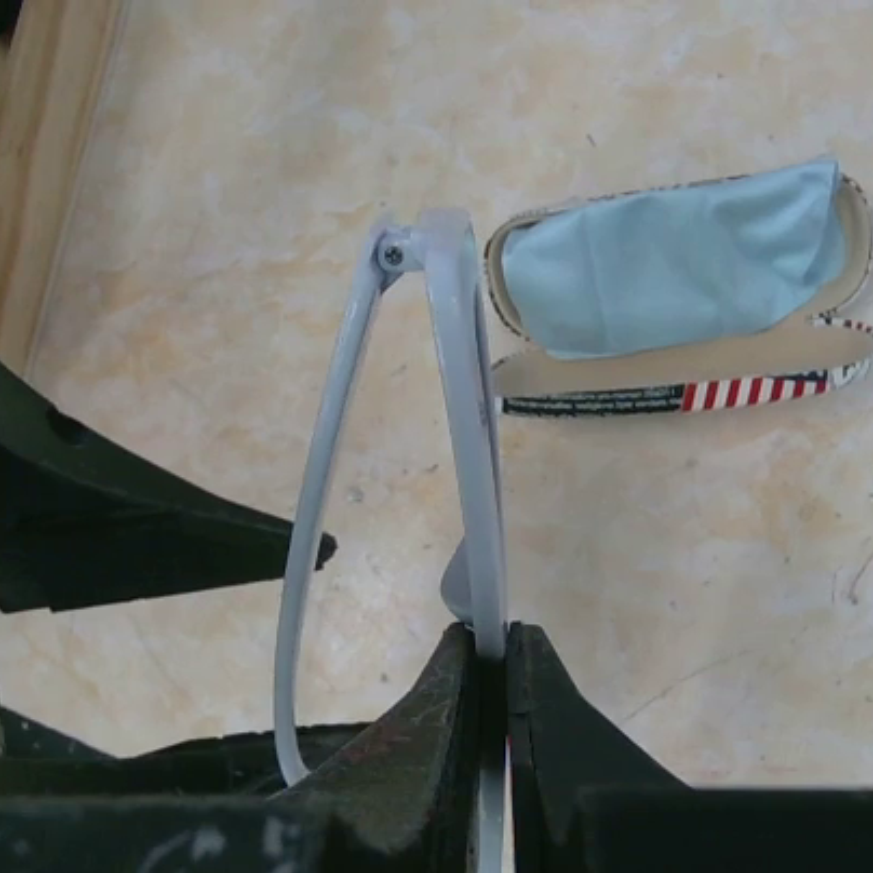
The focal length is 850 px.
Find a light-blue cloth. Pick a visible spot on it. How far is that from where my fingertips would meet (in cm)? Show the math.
Where the fingertips would meet: pixel (503, 640), depth ~ 14.9 cm
Light-blue cloth: pixel (705, 260), depth ~ 34.1 cm
Ahead = object depth - fingertip depth = 34.1 - 14.9 = 19.2 cm
Right of the fingertips ~ 7.7 cm
Down from the fingertips ~ -12.7 cm
Total distance = sqrt(ahead**2 + right**2 + down**2) = sqrt(19.2**2 + 7.7**2 + (-12.7)**2) = 24.3 cm
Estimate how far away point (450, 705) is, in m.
0.103
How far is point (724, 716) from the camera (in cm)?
35.1
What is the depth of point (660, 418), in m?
0.377
